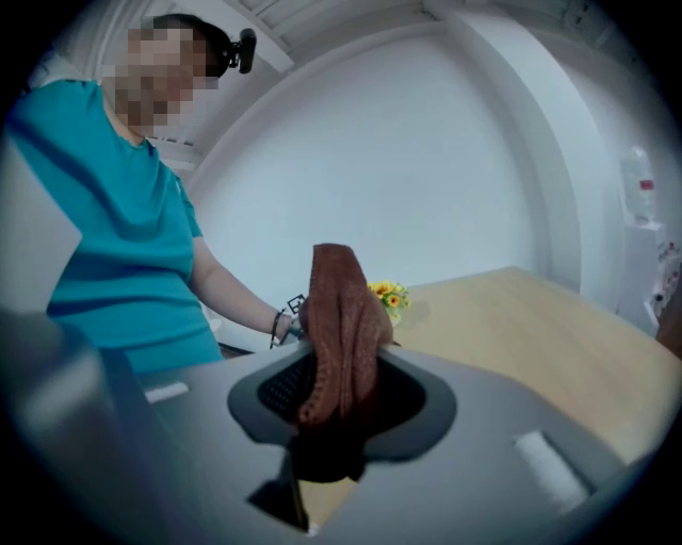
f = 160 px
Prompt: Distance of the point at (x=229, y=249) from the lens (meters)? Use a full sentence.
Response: The point at (x=229, y=249) lies at roughly 1.536 m from the camera.

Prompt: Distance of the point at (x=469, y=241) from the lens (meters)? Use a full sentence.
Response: The point at (x=469, y=241) lies at roughly 0.770 m from the camera.

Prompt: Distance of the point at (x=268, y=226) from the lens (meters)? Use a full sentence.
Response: The point at (x=268, y=226) lies at roughly 1.267 m from the camera.

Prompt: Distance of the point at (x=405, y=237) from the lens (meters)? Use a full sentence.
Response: The point at (x=405, y=237) lies at roughly 0.906 m from the camera.

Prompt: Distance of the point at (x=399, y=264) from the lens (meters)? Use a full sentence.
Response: The point at (x=399, y=264) lies at roughly 0.950 m from the camera.

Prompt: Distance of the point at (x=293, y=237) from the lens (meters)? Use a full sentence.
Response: The point at (x=293, y=237) lies at roughly 1.194 m from the camera.

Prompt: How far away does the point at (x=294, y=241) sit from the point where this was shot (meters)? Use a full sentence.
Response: From the lens, the point at (x=294, y=241) is about 1.196 m away.

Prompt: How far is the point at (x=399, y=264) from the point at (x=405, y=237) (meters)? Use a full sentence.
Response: The actual distance between the point at (x=399, y=264) and the point at (x=405, y=237) is close to 0.165 m.

